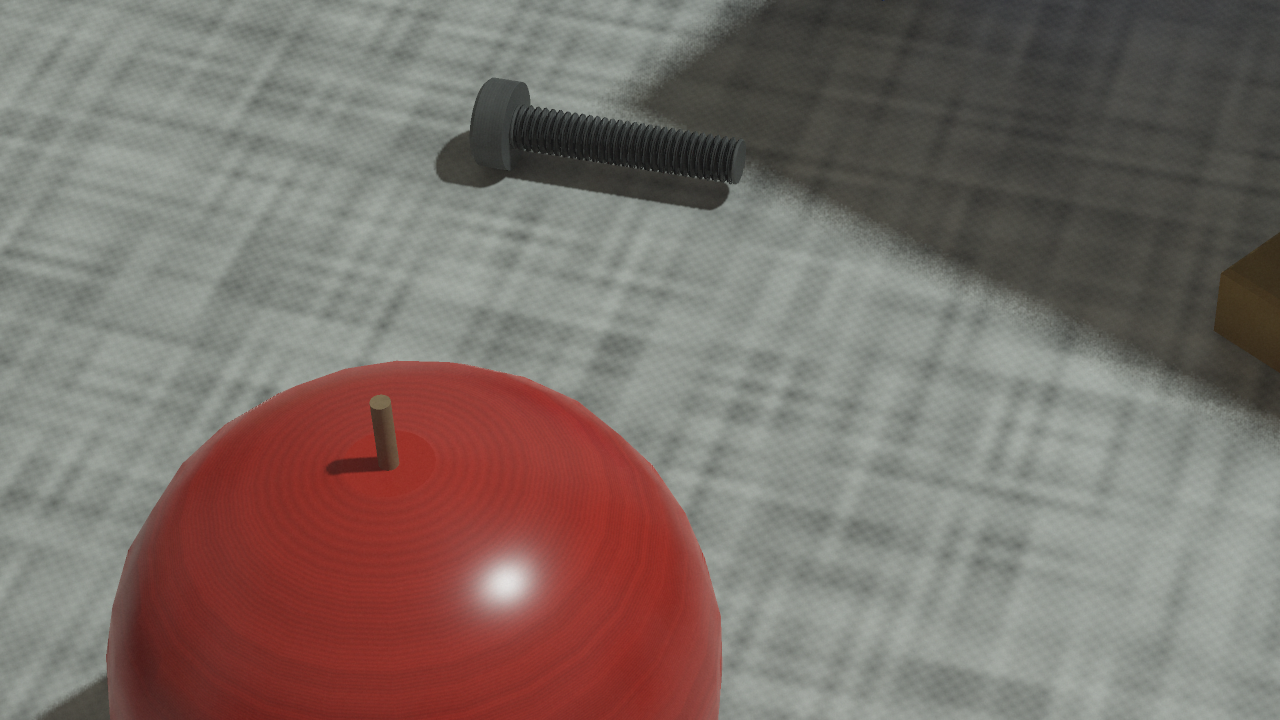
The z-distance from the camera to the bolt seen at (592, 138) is 49.4 cm.
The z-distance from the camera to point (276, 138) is 51.3 cm.
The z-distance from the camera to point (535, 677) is 34.2 cm.
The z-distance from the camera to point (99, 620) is 43.2 cm.
